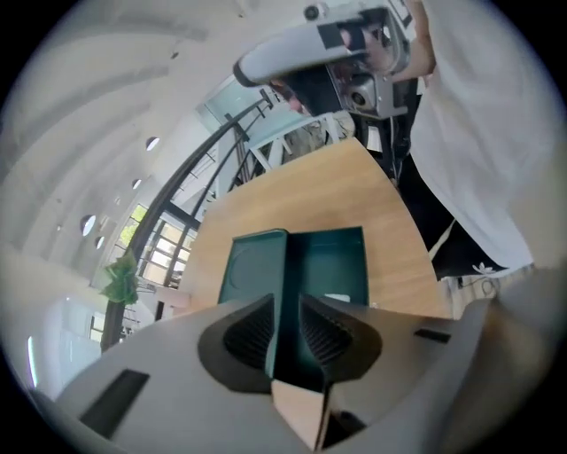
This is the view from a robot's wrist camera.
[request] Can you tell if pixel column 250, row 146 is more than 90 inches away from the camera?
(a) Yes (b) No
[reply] b
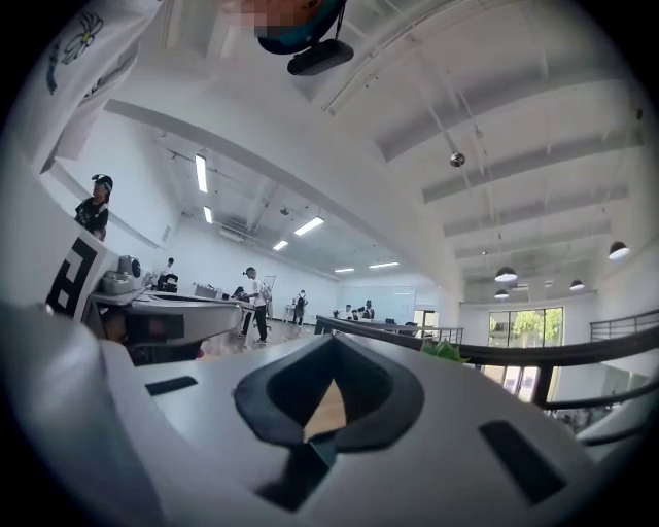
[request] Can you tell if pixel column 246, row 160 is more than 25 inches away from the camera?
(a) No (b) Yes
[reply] b
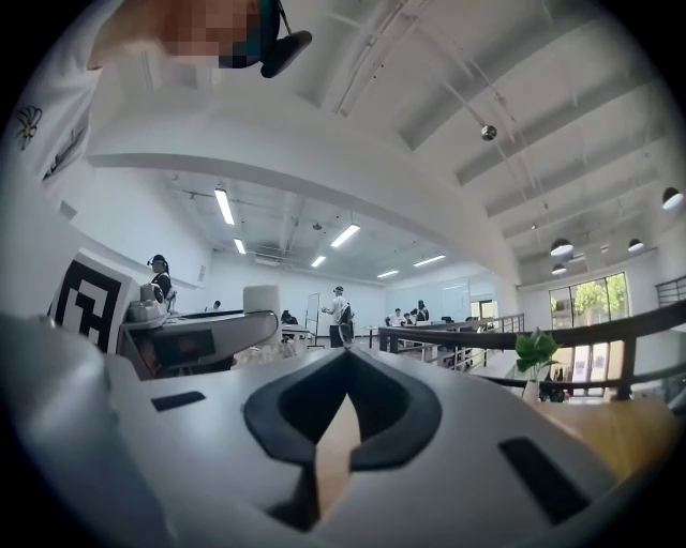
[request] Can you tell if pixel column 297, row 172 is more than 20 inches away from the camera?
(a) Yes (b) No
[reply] a
